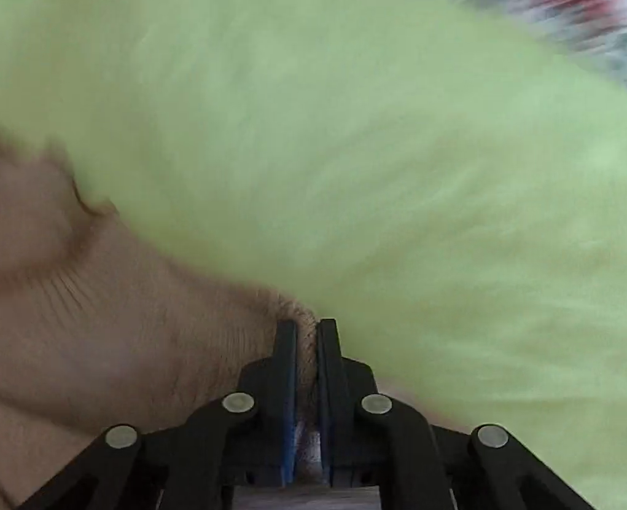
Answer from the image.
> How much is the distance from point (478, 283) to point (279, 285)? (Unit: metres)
roughly 0.087 metres
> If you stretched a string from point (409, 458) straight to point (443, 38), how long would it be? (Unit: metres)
roughly 0.198 metres
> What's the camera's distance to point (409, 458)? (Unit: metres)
roughly 0.063 metres
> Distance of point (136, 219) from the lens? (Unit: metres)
roughly 0.171 metres
